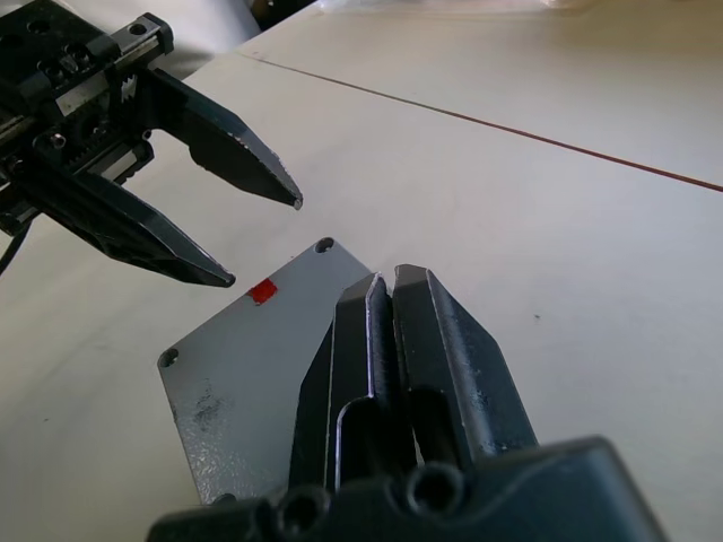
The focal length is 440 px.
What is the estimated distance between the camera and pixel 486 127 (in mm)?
285

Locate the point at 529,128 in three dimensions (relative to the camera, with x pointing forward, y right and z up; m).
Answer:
(0.272, 0.102, 0.087)

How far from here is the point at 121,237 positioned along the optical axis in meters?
0.144

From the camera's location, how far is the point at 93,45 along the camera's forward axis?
0.480 feet

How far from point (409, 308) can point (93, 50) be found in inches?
5.67

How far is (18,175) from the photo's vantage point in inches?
5.55

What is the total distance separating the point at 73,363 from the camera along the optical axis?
0.264 metres

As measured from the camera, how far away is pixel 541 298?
179mm

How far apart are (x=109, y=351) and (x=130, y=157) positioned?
0.458 feet

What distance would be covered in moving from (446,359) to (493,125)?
0.257 metres

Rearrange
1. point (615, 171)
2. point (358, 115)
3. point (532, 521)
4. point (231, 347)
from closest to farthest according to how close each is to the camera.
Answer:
point (532, 521), point (231, 347), point (615, 171), point (358, 115)

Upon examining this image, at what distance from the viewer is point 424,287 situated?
0.081 meters

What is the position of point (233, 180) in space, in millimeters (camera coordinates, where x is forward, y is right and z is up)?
(184, -54, 37)

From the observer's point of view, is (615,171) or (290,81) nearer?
(615,171)

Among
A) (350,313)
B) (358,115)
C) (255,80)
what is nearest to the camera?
(350,313)

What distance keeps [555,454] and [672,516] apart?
0.105 m

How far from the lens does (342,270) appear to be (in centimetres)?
15.1

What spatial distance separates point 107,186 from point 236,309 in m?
0.058

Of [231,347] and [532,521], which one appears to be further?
[231,347]

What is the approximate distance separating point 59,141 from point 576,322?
195mm

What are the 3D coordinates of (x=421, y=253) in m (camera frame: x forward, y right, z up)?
(0.209, 0.028, 0.007)

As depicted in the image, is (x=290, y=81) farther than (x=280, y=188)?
Yes

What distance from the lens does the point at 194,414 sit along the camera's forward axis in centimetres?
12.6
